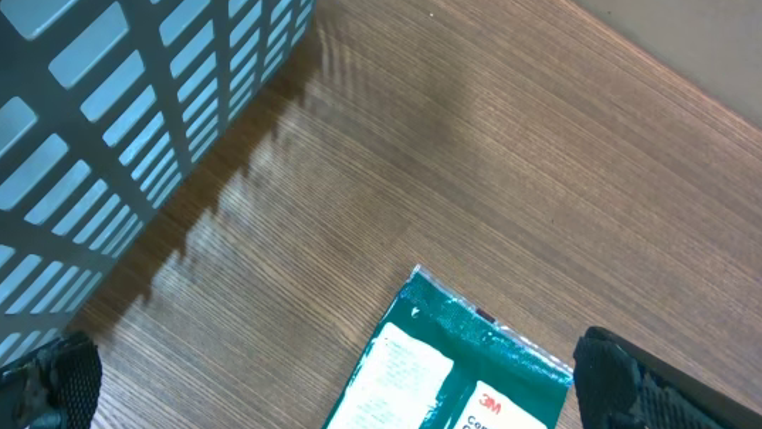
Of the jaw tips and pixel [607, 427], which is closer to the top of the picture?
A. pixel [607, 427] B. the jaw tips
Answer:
B
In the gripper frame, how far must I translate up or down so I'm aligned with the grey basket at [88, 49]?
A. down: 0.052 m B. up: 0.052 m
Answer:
B
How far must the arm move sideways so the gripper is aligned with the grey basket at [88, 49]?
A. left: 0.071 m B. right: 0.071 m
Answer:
A
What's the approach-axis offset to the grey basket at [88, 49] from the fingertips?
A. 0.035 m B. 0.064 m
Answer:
B
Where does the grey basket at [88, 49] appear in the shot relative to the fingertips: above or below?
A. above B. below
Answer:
A
